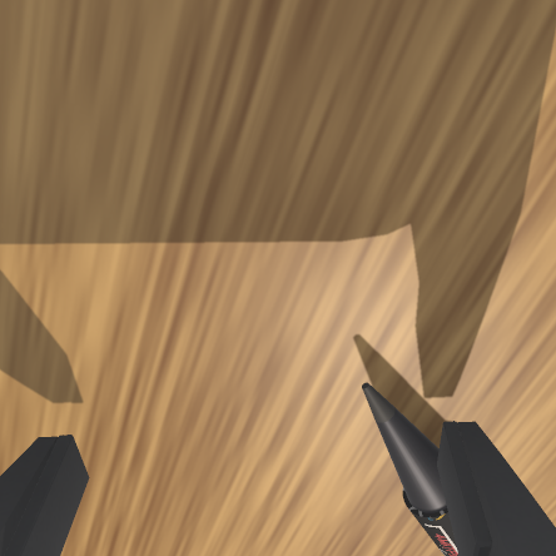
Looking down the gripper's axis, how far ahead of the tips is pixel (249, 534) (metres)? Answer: 0.010 meters
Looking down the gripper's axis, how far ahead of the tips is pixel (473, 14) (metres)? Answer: 0.011 meters
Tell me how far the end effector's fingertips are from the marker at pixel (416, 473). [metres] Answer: 0.029 meters
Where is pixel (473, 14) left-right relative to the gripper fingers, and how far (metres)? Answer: right by 0.031 meters
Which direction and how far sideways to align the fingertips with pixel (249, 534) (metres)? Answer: left by 0.006 meters
